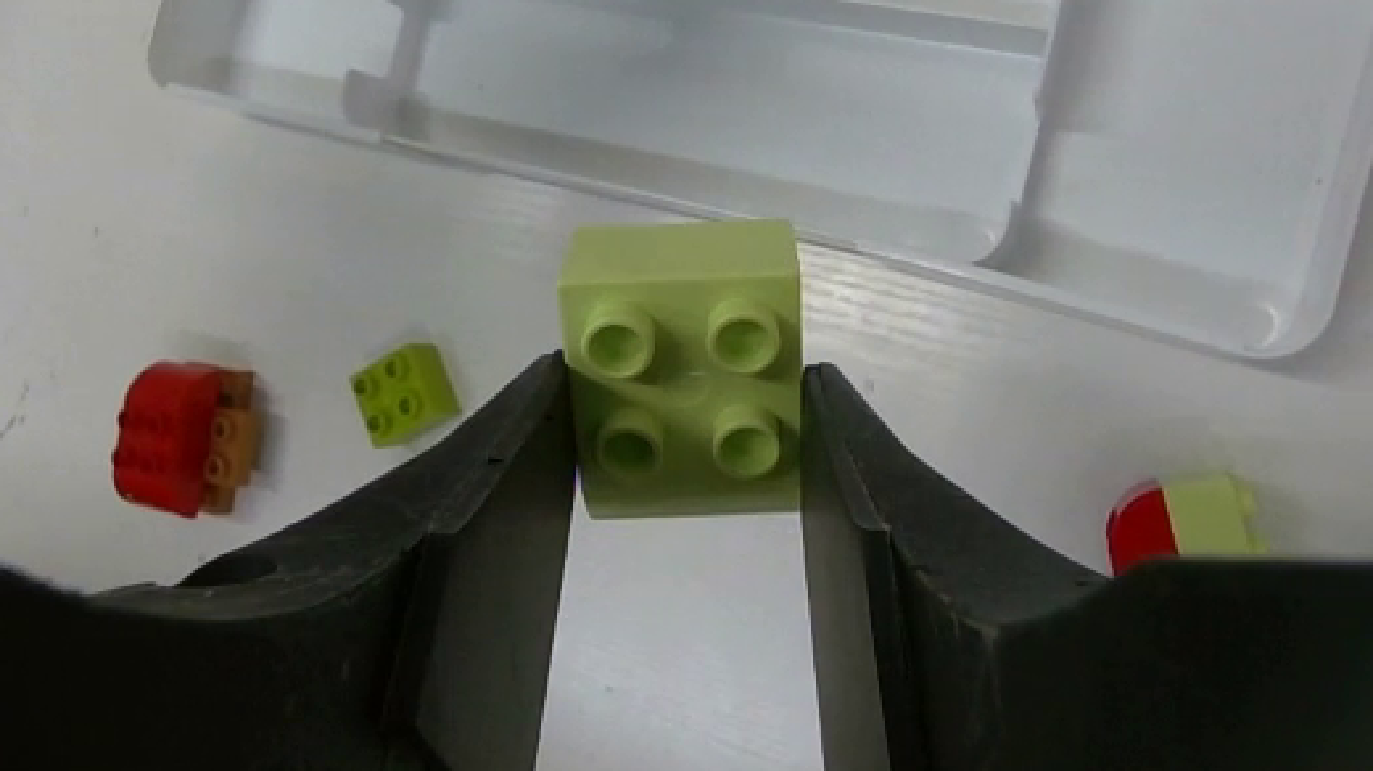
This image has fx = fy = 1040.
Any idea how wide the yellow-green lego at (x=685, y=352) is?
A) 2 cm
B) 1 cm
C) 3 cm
C
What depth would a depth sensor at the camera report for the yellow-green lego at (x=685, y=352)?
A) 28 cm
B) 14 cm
B
